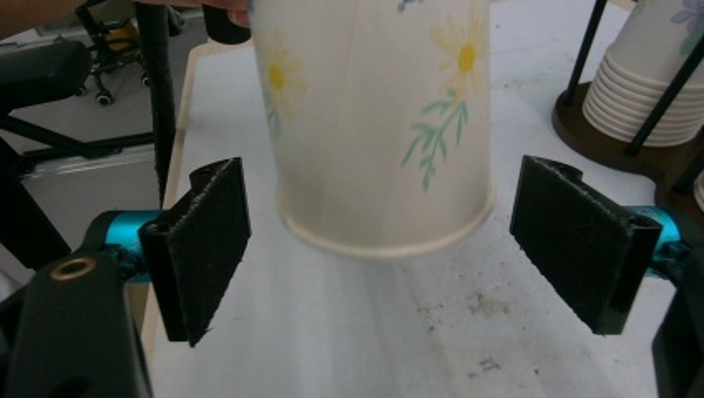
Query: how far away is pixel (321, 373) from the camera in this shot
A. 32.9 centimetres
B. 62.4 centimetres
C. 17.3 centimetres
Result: C
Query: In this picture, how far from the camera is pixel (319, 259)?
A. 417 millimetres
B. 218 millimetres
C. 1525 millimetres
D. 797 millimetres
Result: B
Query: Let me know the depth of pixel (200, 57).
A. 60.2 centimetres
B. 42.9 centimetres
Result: B
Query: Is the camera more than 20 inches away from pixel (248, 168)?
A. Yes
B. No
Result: B
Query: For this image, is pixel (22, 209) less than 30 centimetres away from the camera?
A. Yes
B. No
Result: B
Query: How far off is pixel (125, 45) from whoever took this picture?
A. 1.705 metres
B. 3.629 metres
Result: A
